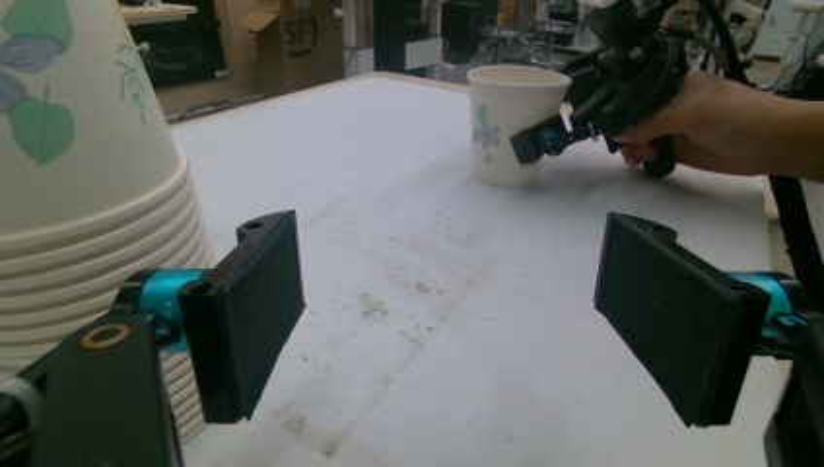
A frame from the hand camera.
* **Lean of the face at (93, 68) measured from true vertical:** 6°
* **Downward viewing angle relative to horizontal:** 33°
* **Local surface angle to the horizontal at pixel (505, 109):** 90°
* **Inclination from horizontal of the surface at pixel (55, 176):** 83°
